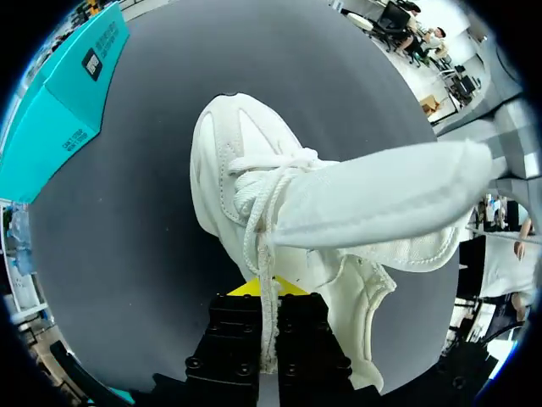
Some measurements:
The spot at pixel x=188, y=121 is how far from the camera? Give it in m. Format: JSON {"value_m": 0.178}
The spot at pixel x=290, y=97 is how far from the camera? Give it in m. Format: JSON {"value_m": 0.202}
The spot at pixel x=152, y=325 is how far from the camera? Give it in m. Format: JSON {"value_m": 0.147}
The spot at pixel x=211, y=132 is how far from the camera? Give it in m. Format: JSON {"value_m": 0.125}
The spot at pixel x=266, y=75 is how far from the camera? Give it in m. Format: JSON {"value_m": 0.200}
The spot at pixel x=273, y=81 is how far from the camera? Give it in m. Format: JSON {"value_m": 0.201}
